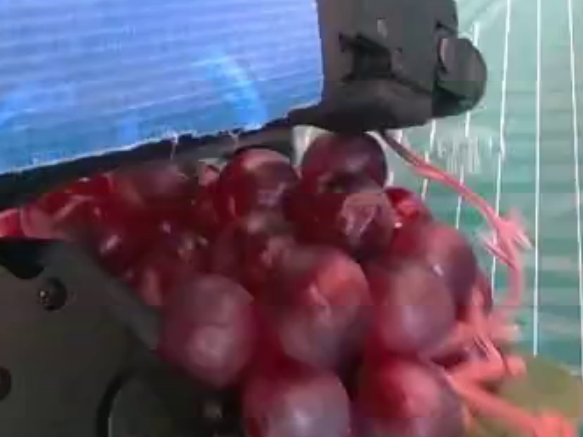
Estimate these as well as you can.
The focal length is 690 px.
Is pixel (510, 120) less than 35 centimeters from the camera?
yes

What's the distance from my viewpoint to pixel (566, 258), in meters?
0.160 meters

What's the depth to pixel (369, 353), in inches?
4.4 inches

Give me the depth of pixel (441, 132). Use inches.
7.9 inches

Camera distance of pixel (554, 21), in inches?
8.9 inches

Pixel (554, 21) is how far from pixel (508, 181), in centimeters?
7.5 centimeters

